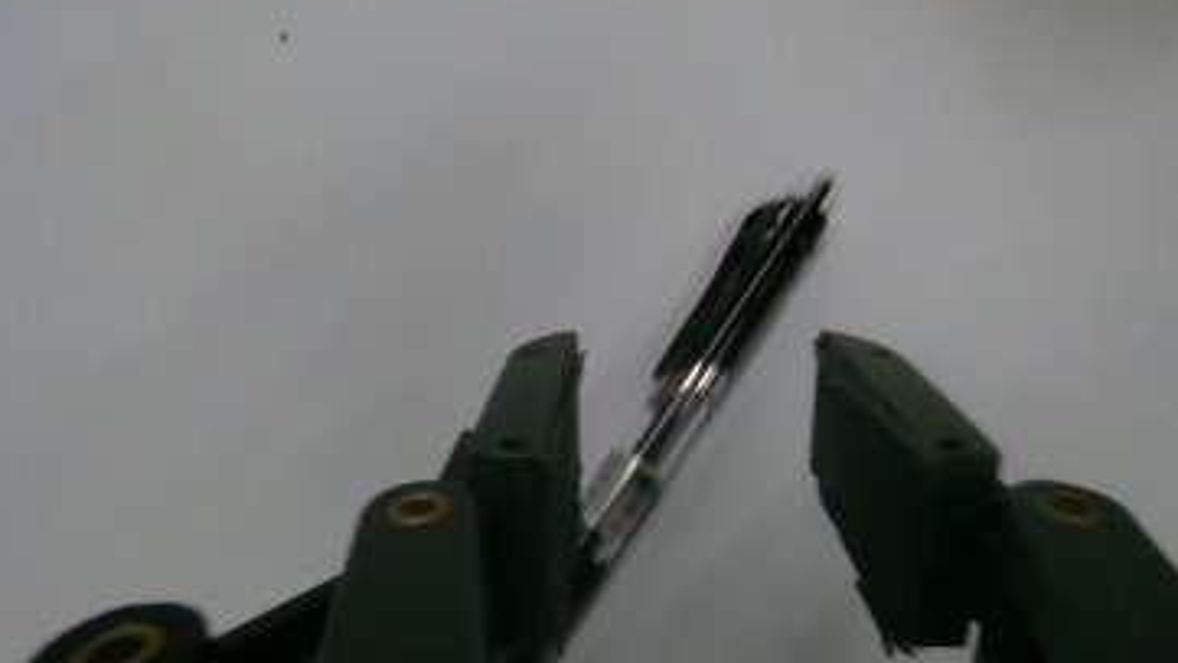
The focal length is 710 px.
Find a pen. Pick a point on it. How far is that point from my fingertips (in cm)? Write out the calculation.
Where the fingertips would meet: pixel (688, 390), depth ≈ 11.2 cm
Pen: pixel (784, 226), depth ≈ 16.0 cm
Ahead = object depth − fingertip depth = 16.0 − 11.2 = 4.8 cm
Right of the fingertips ≈ 2.7 cm
Down from the fingertips ≈ -3.4 cm
Straight-line distance = √(ahead² + right² + down²) = √(4.8² + 2.7² + (-3.4)²) = 6.5 cm
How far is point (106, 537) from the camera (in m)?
0.149
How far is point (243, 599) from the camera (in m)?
0.142
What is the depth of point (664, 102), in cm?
17.9
